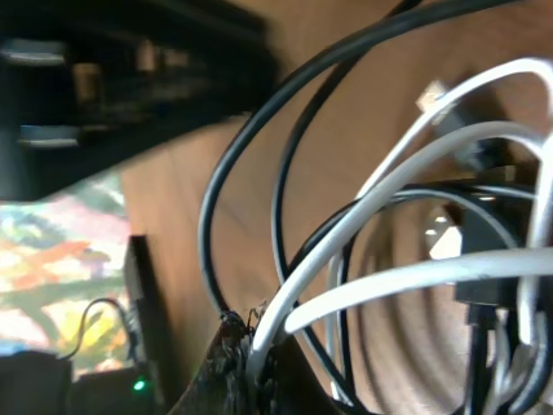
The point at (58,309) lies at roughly 1086 millimeters from the camera.
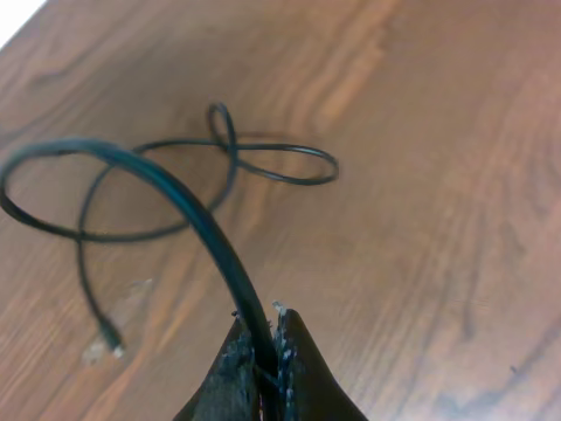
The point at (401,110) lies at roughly 332 millimeters from the camera.
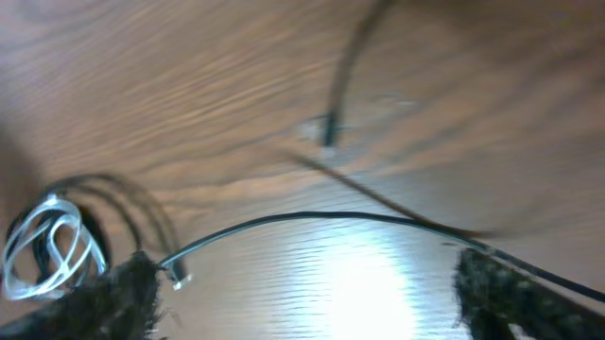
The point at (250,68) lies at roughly 237 millimeters from the camera.
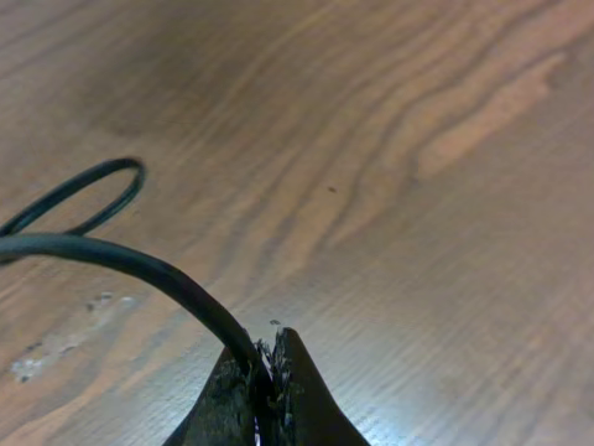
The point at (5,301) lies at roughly 220 millimeters from the camera.
